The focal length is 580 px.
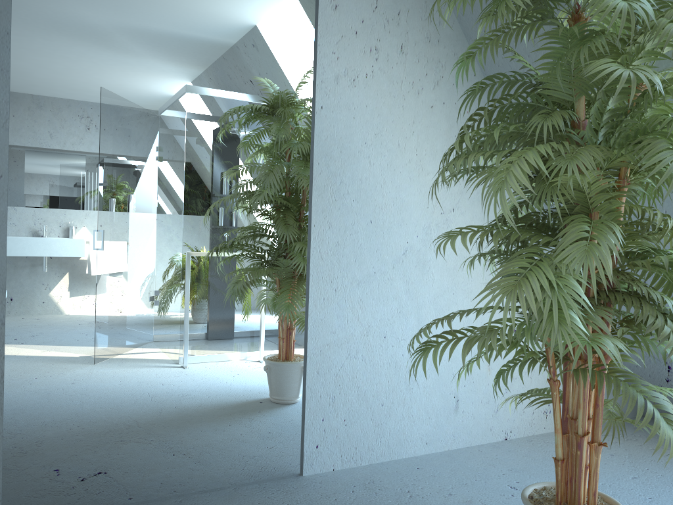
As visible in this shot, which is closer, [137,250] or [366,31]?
[137,250]

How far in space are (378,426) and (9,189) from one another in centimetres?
175

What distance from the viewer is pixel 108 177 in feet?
6.74

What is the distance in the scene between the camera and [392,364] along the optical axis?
8.64 feet

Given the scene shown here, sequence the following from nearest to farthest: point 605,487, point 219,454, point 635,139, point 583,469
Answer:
point 635,139 < point 583,469 < point 219,454 < point 605,487

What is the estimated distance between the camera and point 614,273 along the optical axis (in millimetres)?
1572

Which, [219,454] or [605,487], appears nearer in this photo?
[219,454]

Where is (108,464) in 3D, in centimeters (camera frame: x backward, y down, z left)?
(-209, 76, 82)

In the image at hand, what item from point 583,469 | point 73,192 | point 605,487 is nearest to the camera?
point 583,469

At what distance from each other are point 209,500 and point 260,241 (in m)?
1.00

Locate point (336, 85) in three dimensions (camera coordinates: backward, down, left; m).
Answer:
(-2.45, -0.70, 0.00)

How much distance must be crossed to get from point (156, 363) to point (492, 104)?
1477 millimetres

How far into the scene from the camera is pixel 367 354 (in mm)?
2569

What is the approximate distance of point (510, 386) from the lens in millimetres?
2977

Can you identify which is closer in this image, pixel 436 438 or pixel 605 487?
pixel 605 487

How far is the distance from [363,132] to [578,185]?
1.20 m

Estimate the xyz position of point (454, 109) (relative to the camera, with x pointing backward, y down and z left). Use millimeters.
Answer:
(-2742, -672, -555)

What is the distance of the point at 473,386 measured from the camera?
286 cm

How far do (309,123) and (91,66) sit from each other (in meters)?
0.85

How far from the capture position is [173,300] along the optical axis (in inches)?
85.7

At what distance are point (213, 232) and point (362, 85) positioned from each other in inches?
35.7

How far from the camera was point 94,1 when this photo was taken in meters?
2.01

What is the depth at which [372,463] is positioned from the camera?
8.53ft
